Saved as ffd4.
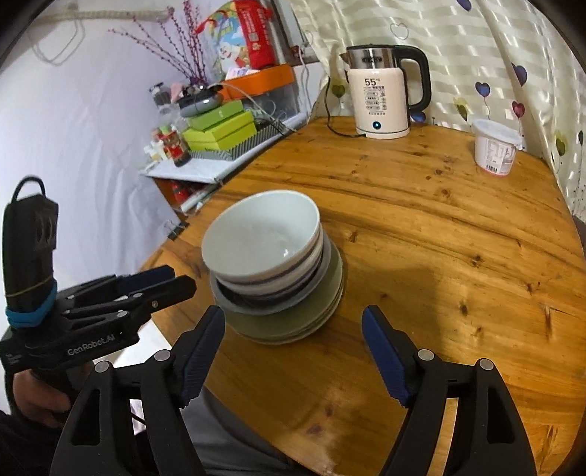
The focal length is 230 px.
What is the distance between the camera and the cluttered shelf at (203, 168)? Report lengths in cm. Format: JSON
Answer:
{"result_cm": 65.0}
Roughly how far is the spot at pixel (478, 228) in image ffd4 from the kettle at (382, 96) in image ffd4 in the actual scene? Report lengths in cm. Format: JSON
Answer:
{"result_cm": 35.5}
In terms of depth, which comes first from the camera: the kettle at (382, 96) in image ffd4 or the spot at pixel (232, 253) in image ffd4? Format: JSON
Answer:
{"result": "spot at pixel (232, 253) in image ffd4"}
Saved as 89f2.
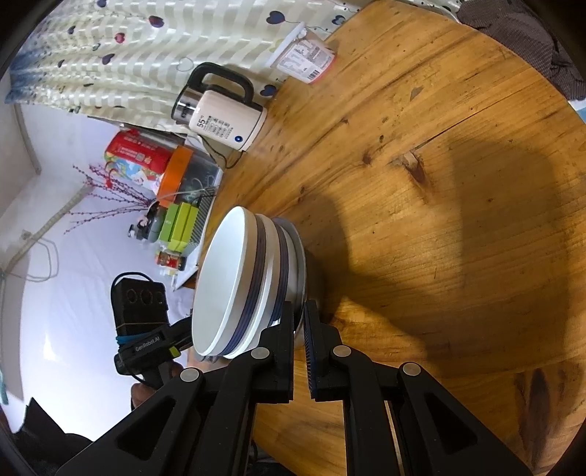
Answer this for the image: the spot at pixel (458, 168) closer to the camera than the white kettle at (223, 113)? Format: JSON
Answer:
{"result": true}
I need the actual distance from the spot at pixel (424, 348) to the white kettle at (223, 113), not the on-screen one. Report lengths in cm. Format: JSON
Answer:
{"result_cm": 59.2}
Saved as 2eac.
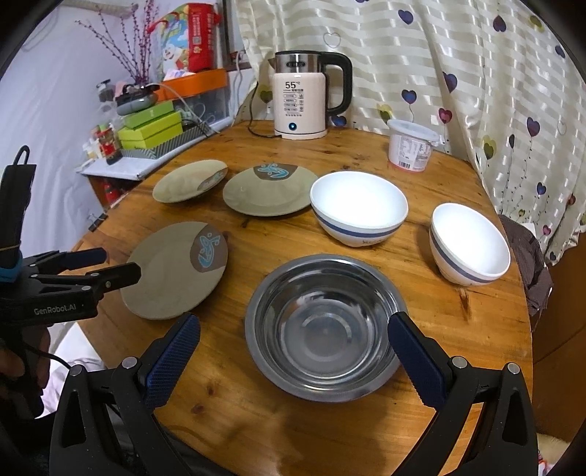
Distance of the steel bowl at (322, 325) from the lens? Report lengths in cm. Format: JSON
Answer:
{"result_cm": 19.8}
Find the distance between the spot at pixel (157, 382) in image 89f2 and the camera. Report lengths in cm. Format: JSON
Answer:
{"result_cm": 19.9}
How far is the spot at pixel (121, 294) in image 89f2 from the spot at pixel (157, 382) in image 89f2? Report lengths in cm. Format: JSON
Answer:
{"result_cm": 11.4}
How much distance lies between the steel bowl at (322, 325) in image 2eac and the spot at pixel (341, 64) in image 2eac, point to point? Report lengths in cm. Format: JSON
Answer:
{"result_cm": 56.4}
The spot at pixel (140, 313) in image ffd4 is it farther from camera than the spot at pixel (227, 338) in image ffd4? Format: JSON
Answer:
{"result": false}
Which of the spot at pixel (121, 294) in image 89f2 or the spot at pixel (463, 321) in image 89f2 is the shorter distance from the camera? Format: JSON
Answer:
{"result": "spot at pixel (463, 321) in image 89f2"}
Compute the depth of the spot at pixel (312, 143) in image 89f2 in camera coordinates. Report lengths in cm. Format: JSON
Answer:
{"result_cm": 25.9}
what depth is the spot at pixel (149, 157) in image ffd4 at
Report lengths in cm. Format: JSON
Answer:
{"result_cm": 96.6}
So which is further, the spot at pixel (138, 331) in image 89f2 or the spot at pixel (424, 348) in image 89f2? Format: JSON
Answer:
{"result": "spot at pixel (138, 331) in image 89f2"}
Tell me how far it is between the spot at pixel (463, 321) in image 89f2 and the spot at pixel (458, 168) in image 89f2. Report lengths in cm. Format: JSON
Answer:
{"result_cm": 8.6}
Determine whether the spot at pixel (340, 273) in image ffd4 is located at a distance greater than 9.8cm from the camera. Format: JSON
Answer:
{"result": true}
